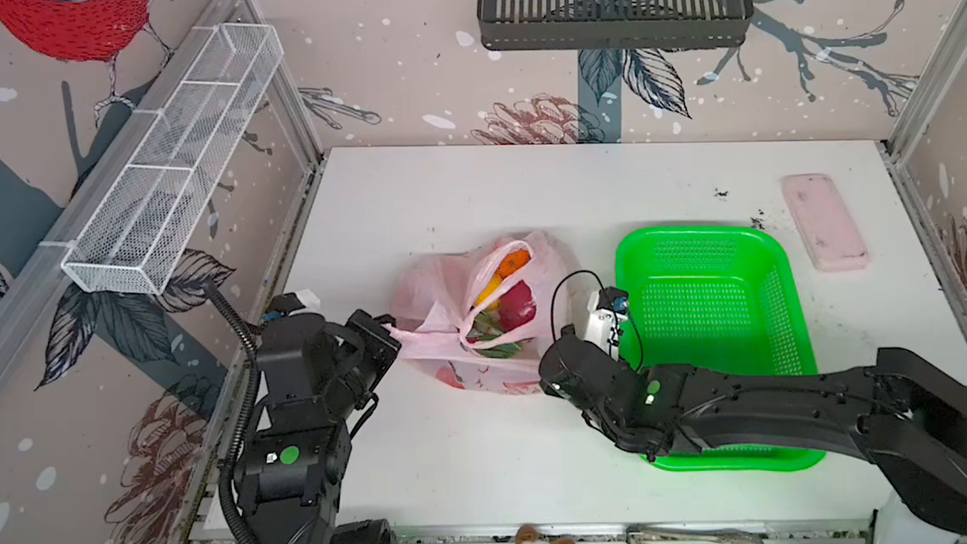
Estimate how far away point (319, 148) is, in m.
1.281
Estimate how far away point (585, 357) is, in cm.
62.4
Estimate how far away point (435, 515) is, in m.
0.809
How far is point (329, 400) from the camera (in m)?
0.602
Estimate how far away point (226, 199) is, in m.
1.010
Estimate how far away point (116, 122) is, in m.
0.771
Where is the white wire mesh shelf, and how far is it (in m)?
(159, 179), 0.779 m
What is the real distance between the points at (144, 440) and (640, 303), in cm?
71.8
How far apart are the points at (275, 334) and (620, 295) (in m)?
0.386
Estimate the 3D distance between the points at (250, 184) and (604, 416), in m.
0.805
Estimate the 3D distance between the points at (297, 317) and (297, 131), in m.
0.728
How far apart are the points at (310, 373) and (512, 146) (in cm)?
78.6
